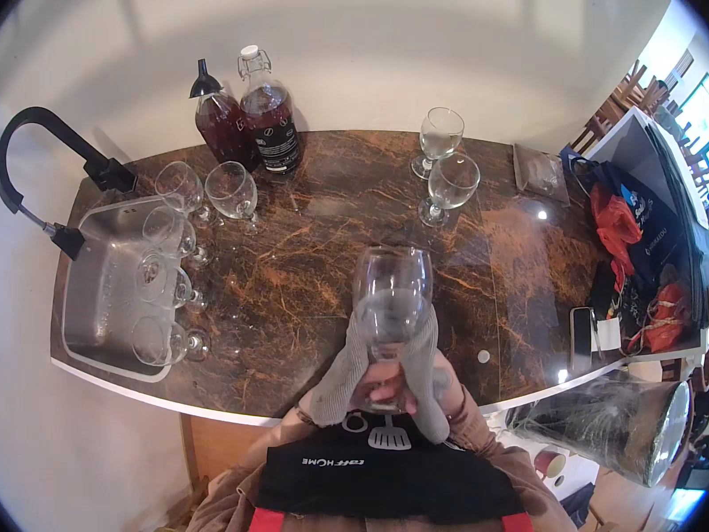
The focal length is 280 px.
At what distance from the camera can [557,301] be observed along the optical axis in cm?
48.0

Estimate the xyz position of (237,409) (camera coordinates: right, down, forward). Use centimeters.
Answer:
(-20.9, 25.7, 41.0)

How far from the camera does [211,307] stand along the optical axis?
460 millimetres

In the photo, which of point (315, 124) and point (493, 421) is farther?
point (493, 421)

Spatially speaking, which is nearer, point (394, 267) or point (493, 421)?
point (394, 267)

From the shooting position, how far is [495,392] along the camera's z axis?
433 millimetres

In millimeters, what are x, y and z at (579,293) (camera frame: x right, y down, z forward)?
(535, 66, 486)

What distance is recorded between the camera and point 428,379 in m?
0.22

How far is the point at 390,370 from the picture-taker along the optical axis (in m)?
0.24

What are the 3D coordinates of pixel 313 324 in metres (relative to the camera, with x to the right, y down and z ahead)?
(-0.070, 0.100, 0.461)

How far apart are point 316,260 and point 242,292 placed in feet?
0.49

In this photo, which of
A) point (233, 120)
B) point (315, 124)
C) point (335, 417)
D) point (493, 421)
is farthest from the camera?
point (493, 421)

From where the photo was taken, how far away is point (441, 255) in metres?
0.50

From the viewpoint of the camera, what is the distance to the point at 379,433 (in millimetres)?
269

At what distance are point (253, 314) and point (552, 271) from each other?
0.63 meters

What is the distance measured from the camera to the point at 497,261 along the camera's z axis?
0.50m

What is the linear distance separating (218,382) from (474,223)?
0.58 meters

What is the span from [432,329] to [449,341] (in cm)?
24.7

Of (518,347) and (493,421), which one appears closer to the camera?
(518,347)

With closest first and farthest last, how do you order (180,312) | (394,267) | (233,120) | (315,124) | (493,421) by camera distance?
(394,267), (233,120), (180,312), (315,124), (493,421)

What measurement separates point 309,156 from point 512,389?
2.099 ft

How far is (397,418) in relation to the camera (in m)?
0.32

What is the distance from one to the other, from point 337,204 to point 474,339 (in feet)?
1.19
